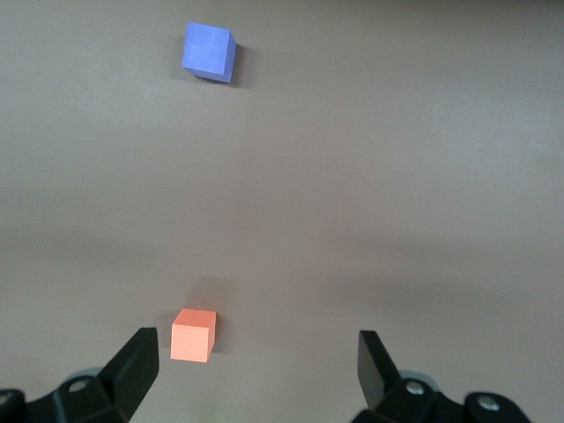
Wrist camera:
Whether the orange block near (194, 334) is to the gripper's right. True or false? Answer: false
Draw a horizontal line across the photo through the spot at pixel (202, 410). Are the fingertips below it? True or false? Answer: false
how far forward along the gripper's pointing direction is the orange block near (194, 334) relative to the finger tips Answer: 37.2 centimeters
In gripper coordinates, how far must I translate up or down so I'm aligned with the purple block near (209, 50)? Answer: 24.8 centimeters up
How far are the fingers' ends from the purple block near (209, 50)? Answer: 43.0 centimeters
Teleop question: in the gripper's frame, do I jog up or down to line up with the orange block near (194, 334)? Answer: down
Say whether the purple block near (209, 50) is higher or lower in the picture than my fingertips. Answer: higher
